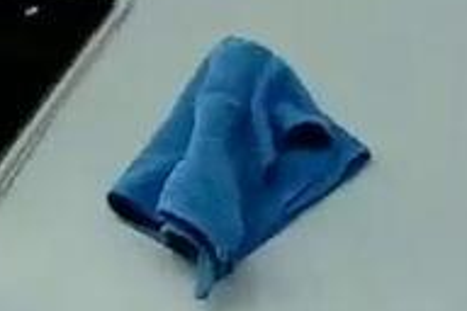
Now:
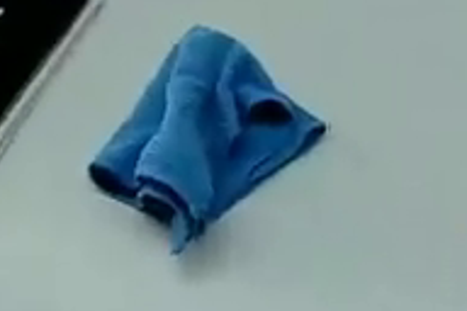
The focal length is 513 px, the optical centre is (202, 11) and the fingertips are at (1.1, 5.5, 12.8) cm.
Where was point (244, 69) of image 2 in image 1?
[281, 85]
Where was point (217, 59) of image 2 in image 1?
[252, 74]
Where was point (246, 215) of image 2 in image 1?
[280, 252]
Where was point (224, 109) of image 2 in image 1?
[257, 131]
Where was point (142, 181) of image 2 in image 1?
[165, 215]
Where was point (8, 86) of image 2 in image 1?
[27, 99]
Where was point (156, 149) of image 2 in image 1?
[182, 178]
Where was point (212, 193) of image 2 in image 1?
[243, 229]
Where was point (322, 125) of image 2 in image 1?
[366, 150]
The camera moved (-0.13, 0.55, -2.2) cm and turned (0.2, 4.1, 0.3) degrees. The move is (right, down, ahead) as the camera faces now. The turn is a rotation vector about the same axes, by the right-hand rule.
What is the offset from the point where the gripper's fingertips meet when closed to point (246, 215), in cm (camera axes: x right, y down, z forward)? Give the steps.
Same point in image 1: (280, 252)
Lens distortion: too large to triangulate
Estimated depth ≈ 19.4 cm
Right of the camera ≈ 1.8 cm
Down from the camera ≈ 8.2 cm
From the fingertips = (right, down, depth) − fingertips = (1.8, 8.2, 19.4) − (1.1, 5.5, 12.8) = (0.7, 2.7, 6.6) cm
Would closing now pinch that exact spot? no
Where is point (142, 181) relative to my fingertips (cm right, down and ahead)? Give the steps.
Same point in image 1: (165, 215)
Lens distortion: too large to triangulate
Estimated depth ≈ 18.4 cm
Right of the camera ≈ -2.3 cm
Down from the camera ≈ 6.4 cm
From the fingertips = (right, down, depth) − fingertips = (-2.3, 6.4, 18.4) − (1.1, 5.5, 12.8) = (-3.4, 0.9, 5.6) cm
Would closing now pinch that exact spot? no
